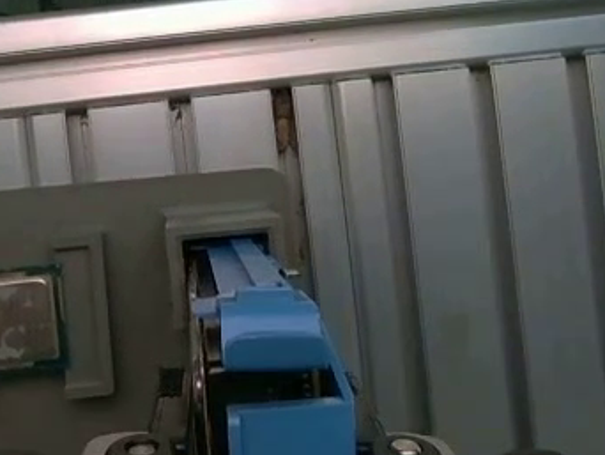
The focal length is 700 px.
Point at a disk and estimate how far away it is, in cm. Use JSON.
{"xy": [266, 392], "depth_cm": 11.6}
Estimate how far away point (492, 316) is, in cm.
27.6
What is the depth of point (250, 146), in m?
0.27
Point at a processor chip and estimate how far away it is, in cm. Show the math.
Pixel: (11, 323)
Endpoints: (8, 271), (15, 371)
Apparent size = sqrt((15 - 8)**2 + (371 - 271)**2) = 100 px
True size ~ 3.6 cm
Distance = focal length * true size / apparent size = 700 * 3.6 / 100 = 25.2 cm
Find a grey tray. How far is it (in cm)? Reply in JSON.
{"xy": [119, 209], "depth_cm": 26.0}
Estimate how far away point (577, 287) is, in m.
0.28
